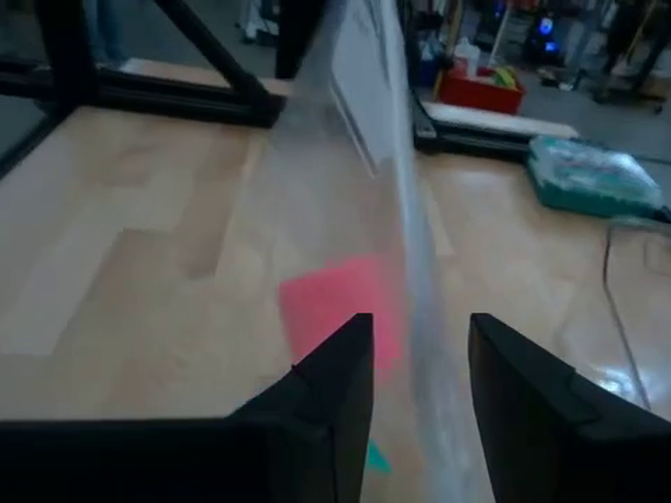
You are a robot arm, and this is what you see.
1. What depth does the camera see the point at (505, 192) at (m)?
Approximately 0.55 meters
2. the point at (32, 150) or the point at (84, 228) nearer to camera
The point at (84, 228)
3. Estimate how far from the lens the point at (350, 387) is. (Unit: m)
Approximately 0.07 meters
